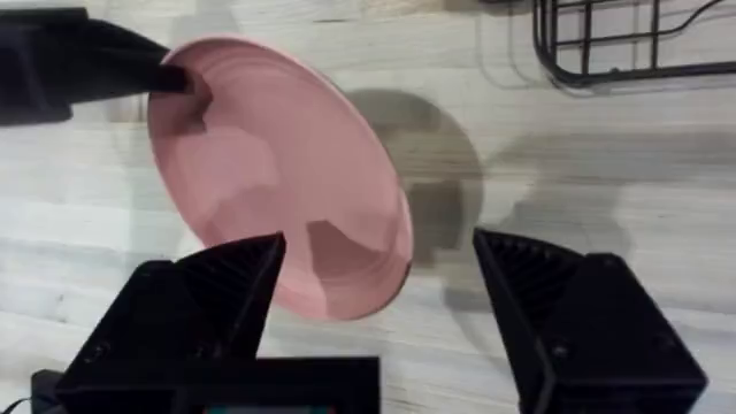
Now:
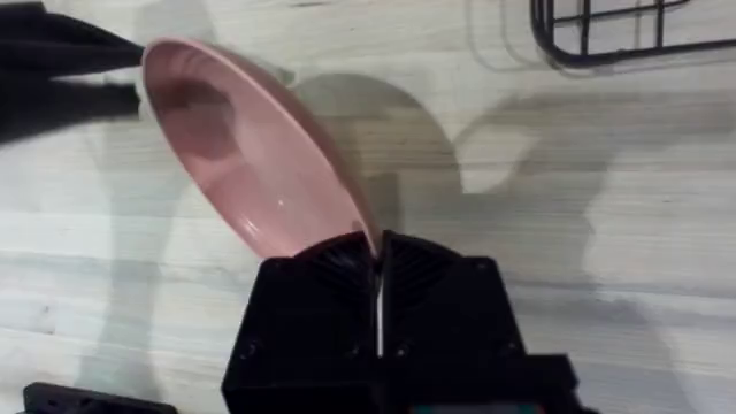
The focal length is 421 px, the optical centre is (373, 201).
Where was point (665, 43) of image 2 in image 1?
[659, 67]
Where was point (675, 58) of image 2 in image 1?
[669, 82]
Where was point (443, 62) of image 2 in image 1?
[453, 78]
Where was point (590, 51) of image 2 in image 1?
[590, 73]
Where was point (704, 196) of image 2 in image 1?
[696, 212]
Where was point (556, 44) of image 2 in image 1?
[558, 65]
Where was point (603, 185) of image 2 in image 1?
[603, 199]
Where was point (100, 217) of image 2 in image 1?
[121, 211]
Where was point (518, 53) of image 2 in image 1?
[522, 72]
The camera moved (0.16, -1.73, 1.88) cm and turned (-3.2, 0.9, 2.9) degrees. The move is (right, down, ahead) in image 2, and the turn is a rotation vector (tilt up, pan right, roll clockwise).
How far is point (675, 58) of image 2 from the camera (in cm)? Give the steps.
Same point in image 1: (669, 82)
Lens distortion: small
With the camera's turn undone = (669, 82) rotated by (3.2, -0.9, -2.9) degrees = (658, 43)
Disparity in x = 658 − 675 = -17 px
Pixels from centre = 658 − 373 = 285 px
Depth = (focal length × move right − pixels from centre × move ahead) ÷ disparity = (421 × 0.16 − 285 × 1.88) ÷ (-17) = (67.36 − 535.8) ÷ (-17) = -468.44 ÷ (-17) = 27.6 cm
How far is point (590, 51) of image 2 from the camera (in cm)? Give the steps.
Same point in image 1: (590, 73)
Lens distortion: small
With the camera's turn undone = (590, 73) rotated by (3.2, -0.9, -2.9) degrees = (578, 37)
Disparity in y = 37 − 51 = -14 px
Pixels from centre = 37 − 201 = -164 px
Depth = (focal length × move down − pixels from centre × move ahead) ÷ disparity = (421 × (-1.73) − (-164) × 1.88) ÷ (-14) = (-728.33 − (-308.32)) ÷ (-14) = -420.01 ÷ (-14) = 30.0 cm
